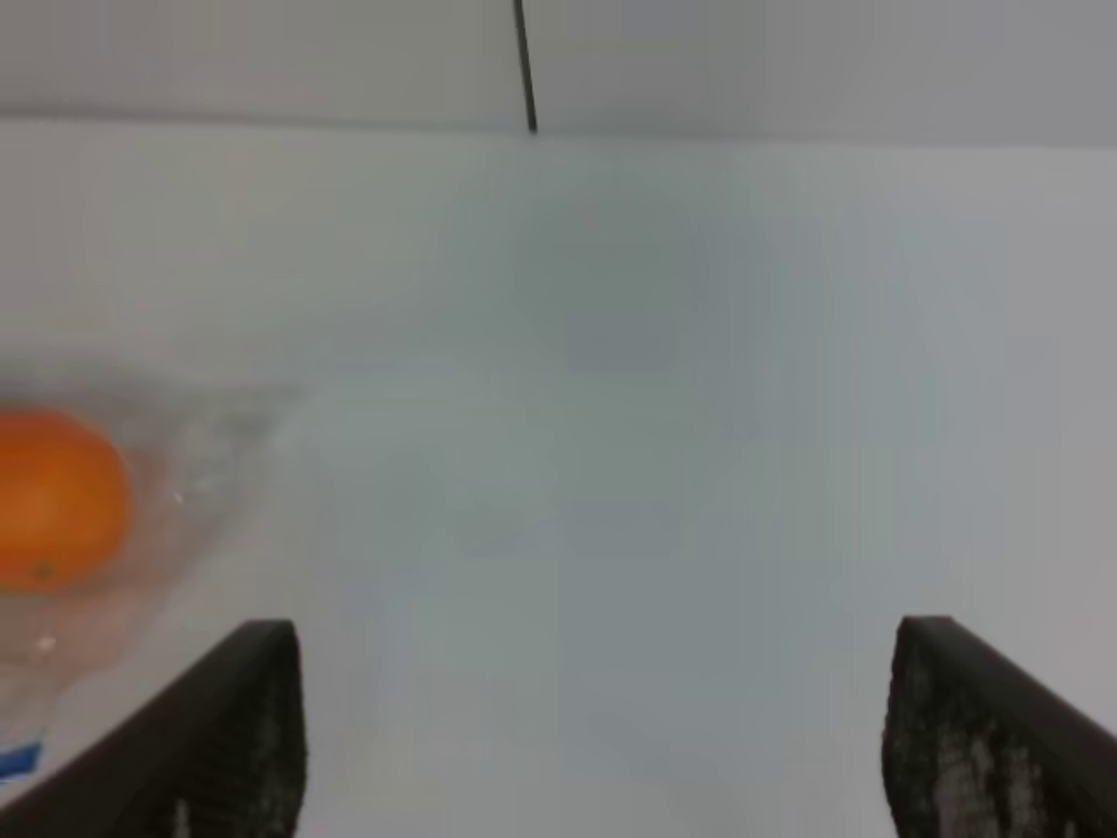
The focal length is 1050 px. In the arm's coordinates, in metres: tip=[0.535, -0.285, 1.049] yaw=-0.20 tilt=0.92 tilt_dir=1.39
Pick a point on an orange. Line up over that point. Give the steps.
Orange: pixel (63, 475)
Where the gripper would land: below the picture
Gap right in the picture ≈ -0.211 m
Gap up in the picture ≈ 0.169 m
Picture right, in the arm's axes = (cos(yaw), sin(yaw)) = (cos(-0.20), sin(-0.20)) = (0.980, -0.199)
Picture up, in the arm's axes = (-sin(yaw), cos(yaw)) = (0.199, 0.980)
Move = gap right × picture right + gap up × picture up = -0.211 × (0.980, -0.199) + 0.169 × (0.199, 0.980) = (-0.173, 0.208) m
Goal = tip + move = (0.535, -0.285) + (-0.173, 0.208) = (0.362, -0.077) m
Length of the move = √((-0.173)² + 0.208²) = 0.271 m
Lined up before the move (within 0.02 m)? 0.271 ≥ 0.02, so no
